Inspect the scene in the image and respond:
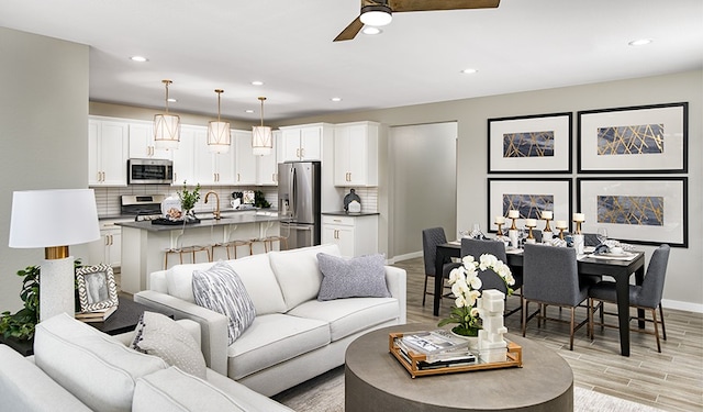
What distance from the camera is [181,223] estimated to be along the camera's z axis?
552cm

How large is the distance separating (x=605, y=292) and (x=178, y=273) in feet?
11.3

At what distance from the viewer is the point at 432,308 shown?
5.10 metres

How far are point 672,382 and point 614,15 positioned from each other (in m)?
2.63

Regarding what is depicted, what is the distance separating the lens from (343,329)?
3152 mm

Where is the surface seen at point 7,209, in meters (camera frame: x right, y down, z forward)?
(-2.74, 0.03, 3.62)

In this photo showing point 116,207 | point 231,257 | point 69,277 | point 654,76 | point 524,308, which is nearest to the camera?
point 69,277

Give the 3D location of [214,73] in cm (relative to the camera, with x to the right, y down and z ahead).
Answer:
(-150, -146, 501)

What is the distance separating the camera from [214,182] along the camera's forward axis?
8.23 metres

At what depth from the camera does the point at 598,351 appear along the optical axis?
3799 millimetres

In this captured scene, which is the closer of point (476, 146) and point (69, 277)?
point (69, 277)

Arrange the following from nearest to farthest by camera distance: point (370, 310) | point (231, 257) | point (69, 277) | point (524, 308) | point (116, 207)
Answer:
1. point (69, 277)
2. point (370, 310)
3. point (524, 308)
4. point (231, 257)
5. point (116, 207)

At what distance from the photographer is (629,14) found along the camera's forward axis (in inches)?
128

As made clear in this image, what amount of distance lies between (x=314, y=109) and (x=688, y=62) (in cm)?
502

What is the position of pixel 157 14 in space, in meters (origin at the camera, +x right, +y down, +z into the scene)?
(-1.40, -1.38, 3.29)

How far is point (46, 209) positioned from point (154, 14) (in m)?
1.93

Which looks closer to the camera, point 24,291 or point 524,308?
point 24,291

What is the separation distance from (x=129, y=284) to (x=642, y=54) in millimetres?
6026

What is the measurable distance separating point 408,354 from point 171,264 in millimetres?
4100

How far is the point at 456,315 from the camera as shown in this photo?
2334mm

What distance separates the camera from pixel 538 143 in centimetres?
583

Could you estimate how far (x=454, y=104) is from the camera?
21.7 ft
